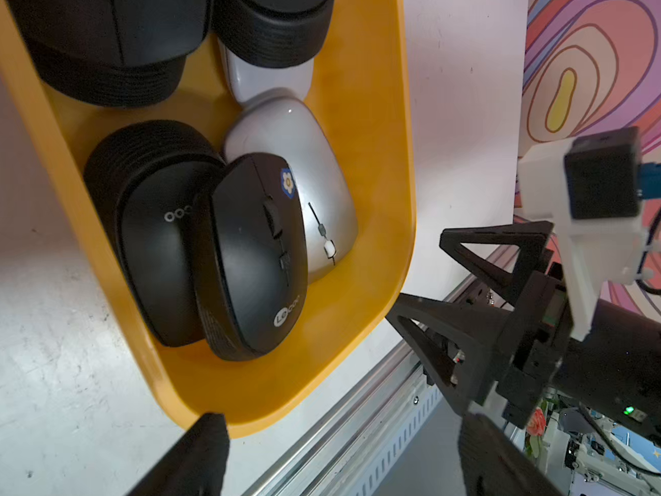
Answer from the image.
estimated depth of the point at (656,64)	46.6 centimetres
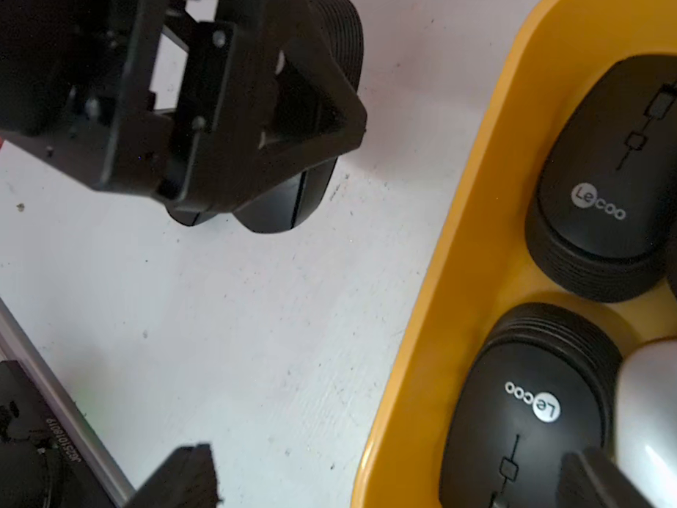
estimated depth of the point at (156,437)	33.8 centimetres
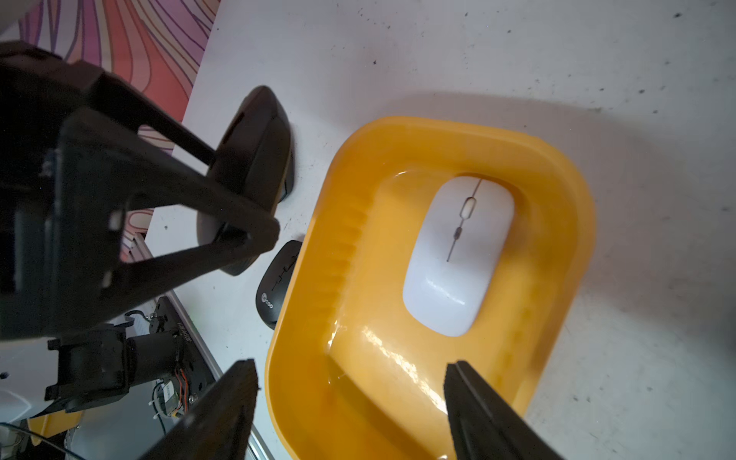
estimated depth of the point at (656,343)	14.7 centimetres
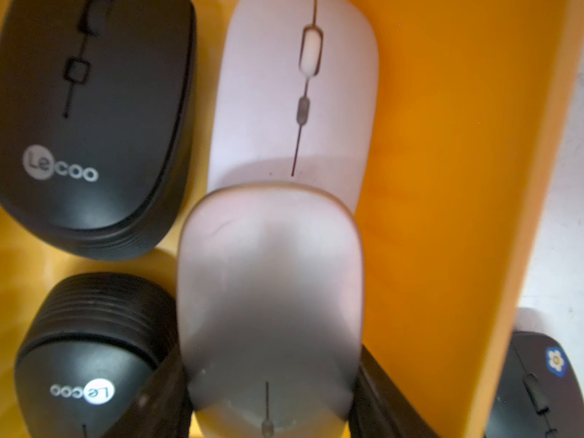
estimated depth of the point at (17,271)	8.9 centimetres
